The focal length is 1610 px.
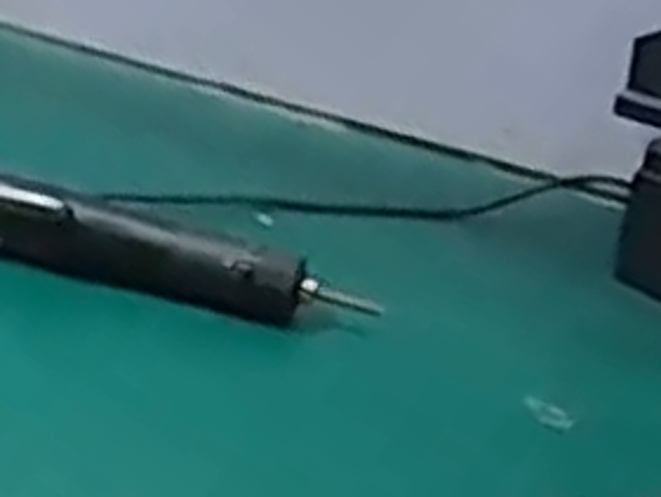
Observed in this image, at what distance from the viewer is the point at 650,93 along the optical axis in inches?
34.97

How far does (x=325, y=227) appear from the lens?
893mm

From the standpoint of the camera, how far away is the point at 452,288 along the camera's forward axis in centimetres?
86.5

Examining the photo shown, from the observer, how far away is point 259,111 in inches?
40.09

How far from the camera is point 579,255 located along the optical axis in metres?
0.912

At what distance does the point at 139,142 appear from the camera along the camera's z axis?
0.945m

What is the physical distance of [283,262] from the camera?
78.9 cm

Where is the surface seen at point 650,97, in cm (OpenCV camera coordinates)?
(17.0, -8.1, 88.6)

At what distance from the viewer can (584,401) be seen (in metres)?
0.769

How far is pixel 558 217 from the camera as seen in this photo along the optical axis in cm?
94.7

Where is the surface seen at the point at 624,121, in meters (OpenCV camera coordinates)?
(0.161, -0.070, 0.910)

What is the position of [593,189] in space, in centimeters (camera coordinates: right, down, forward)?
(15.1, -3.4, 95.3)

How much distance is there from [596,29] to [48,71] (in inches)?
23.78
